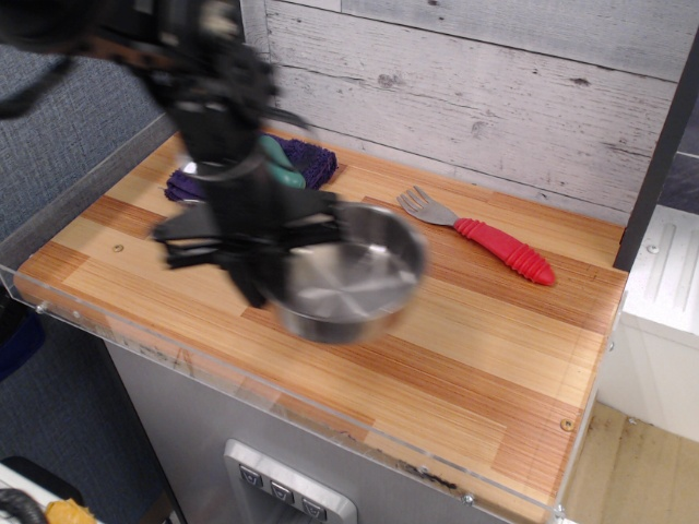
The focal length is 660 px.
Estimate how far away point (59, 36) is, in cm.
19.3
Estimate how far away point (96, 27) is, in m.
0.208
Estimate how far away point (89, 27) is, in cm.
19.9
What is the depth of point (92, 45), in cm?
22.5
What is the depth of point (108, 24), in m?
0.212
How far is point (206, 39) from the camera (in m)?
0.258
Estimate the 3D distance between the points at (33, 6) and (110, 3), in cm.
3.1
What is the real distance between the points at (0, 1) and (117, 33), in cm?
3.9
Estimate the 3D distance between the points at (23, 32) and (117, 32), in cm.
3.4
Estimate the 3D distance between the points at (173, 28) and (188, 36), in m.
0.010
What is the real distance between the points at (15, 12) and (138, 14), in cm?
4.7
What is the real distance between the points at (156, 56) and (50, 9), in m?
0.057
